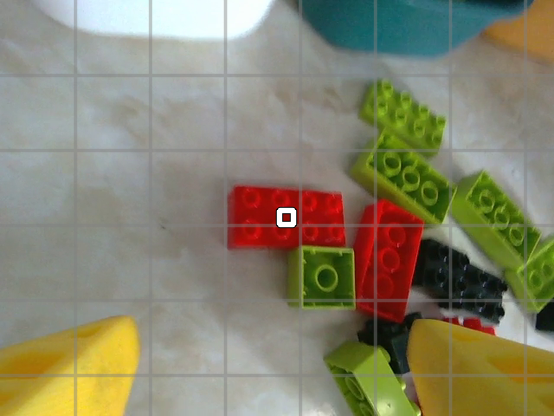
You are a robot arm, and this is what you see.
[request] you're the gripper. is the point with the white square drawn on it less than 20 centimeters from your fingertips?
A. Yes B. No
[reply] A.
